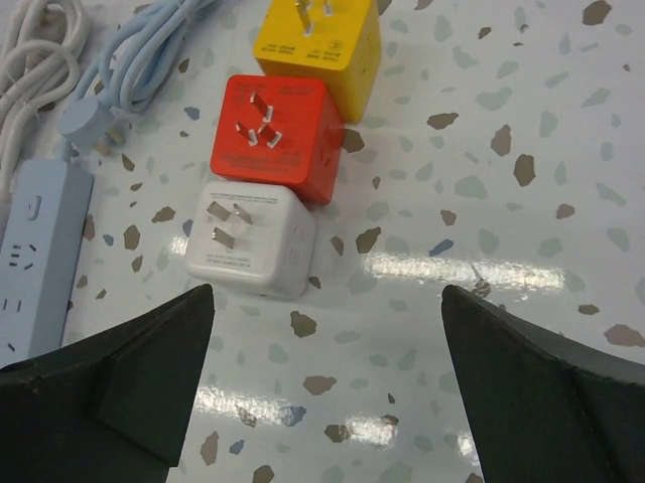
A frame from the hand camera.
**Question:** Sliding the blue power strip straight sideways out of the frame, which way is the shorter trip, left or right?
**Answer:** Left.

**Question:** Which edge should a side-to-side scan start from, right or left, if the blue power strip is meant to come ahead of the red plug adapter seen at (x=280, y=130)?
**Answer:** Left.

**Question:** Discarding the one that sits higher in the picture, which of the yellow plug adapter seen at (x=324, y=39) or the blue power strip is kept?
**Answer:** The blue power strip.

